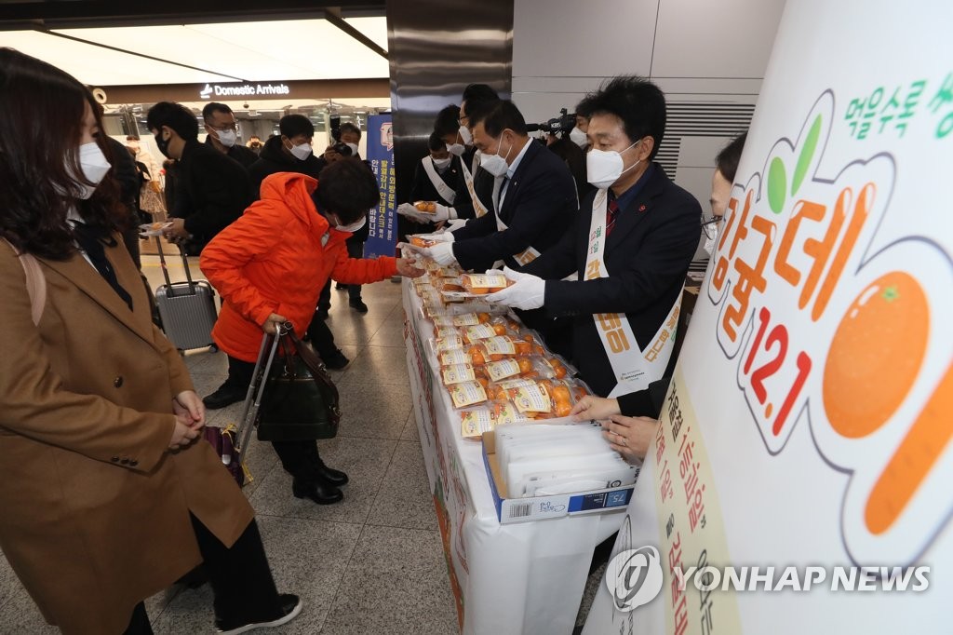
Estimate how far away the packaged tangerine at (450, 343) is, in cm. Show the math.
Opposite edges: (434, 348), (462, 340)
Real span ≈ 11.1 cm
Span in the image = √((462 - 434)² + (348 - 340)²) = 29 px
Focal length ≈ 450 px
Depth = focal length × real span / span in the image = 450 × 11.1 / 29 = 172.2 cm
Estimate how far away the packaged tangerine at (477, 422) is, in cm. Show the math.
Opposite edges: (460, 423), (494, 423)
Real span ≈ 9.4 cm
Span in the image = 494 - 460 = 34 px
Depth = focal length × real span / span in the image = 450 × 9.4 / 34 = 124.4 cm
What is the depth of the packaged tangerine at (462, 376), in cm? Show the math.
Opposite edges: (441, 378), (481, 369)
Real span ≈ 13.4 cm
Span in the image = √((481 - 441)² + (378 - 369)²) = 41 px
Depth = focal length × real span / span in the image = 450 × 13.4 / 41 = 147.1 cm
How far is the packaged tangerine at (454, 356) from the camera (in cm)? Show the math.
Opposite edges: (438, 358), (470, 355)
Real span ≈ 11.4 cm
Span in the image = √((470 - 438)² + (358 - 355)²) = 32 px
Depth = focal length × real span / span in the image = 450 × 11.4 / 32 = 160.3 cm
